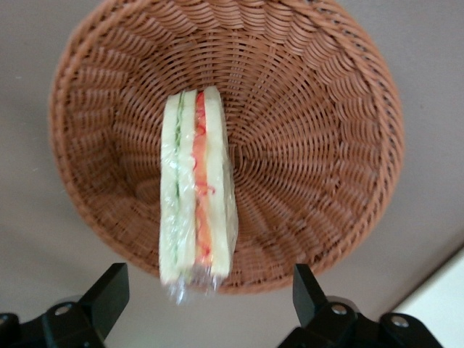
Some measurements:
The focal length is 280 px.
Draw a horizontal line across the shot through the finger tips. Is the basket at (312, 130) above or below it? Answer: above
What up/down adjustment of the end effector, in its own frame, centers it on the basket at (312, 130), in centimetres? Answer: up 7.9 centimetres
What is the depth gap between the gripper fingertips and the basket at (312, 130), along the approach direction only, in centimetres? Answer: 11.6 centimetres
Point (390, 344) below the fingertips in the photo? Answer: yes
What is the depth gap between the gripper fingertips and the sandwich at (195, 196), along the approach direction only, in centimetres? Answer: 4.8 centimetres
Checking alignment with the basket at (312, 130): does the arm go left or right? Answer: right
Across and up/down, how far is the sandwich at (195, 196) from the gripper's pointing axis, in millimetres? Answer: left 16 millimetres and up 32 millimetres
